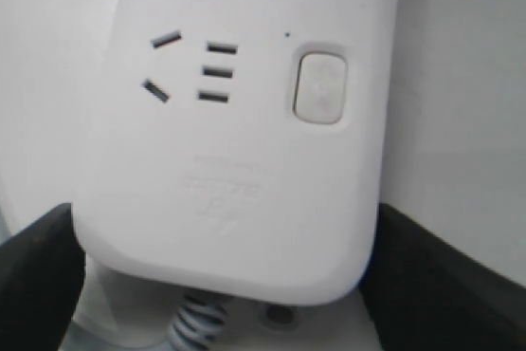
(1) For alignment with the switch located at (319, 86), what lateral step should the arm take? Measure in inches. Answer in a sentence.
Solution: Compared with the fingertips, the switch located at (319, 86) sits off to the side by 0.8 inches right.
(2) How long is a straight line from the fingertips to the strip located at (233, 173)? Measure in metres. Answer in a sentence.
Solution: Right now, the strip located at (233, 173) is 0.034 metres from the gripper tips.
